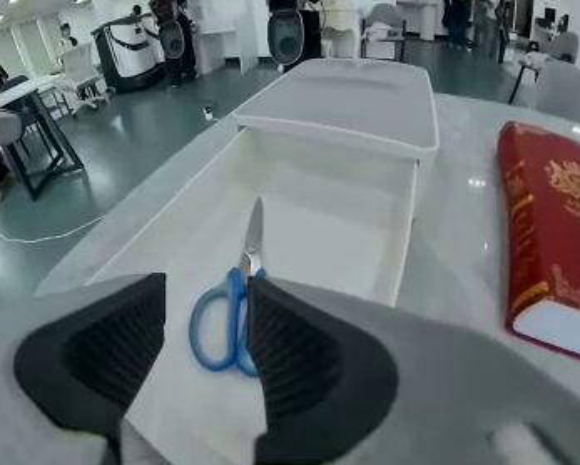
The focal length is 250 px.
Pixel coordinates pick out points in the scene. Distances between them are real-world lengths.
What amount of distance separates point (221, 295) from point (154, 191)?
176 mm

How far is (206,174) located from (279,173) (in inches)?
3.46

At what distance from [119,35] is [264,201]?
12.344 feet

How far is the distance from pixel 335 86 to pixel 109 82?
3972 mm

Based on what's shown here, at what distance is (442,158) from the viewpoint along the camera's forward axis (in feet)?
1.087

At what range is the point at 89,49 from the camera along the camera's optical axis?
6.294 ft

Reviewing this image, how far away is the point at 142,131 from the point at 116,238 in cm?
220.8

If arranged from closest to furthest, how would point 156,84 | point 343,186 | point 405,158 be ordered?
1. point 405,158
2. point 343,186
3. point 156,84

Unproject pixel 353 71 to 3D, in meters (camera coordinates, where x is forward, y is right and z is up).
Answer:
(0.325, 0.105, 0.221)

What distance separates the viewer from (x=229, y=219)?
0.783ft

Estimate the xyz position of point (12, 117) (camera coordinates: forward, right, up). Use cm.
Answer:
(10.0, -20.2, 7.2)

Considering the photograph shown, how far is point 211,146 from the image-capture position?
0.356m

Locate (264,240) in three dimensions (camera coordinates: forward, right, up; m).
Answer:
(0.231, -0.022, -0.007)

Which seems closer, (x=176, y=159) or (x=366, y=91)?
(x=366, y=91)

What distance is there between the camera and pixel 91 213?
122.8 centimetres

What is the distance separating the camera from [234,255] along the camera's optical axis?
0.737ft

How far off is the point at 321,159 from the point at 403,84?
164mm

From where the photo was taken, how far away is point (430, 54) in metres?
3.321

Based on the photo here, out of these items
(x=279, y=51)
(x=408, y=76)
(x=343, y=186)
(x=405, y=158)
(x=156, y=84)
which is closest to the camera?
(x=405, y=158)

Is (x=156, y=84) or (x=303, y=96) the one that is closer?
(x=303, y=96)

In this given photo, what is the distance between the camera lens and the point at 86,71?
6.619ft

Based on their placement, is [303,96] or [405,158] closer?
[405,158]

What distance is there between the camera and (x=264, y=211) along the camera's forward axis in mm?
250
